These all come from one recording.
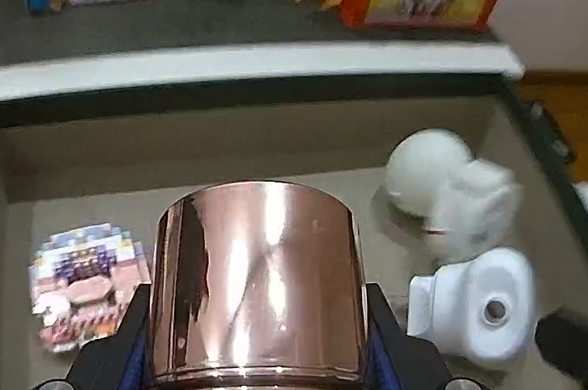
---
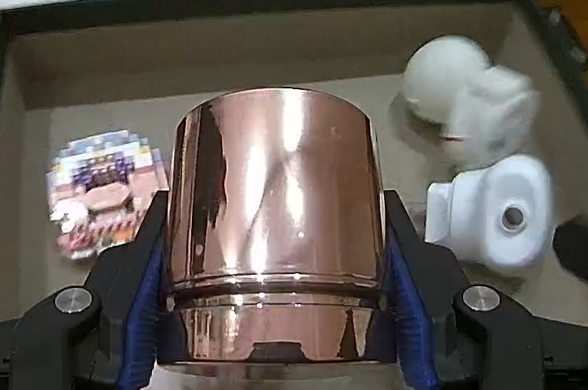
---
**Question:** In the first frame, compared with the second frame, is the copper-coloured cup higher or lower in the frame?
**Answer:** lower

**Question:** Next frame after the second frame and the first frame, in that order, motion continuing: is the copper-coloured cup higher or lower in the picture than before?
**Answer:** lower

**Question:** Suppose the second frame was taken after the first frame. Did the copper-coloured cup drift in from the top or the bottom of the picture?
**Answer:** the bottom

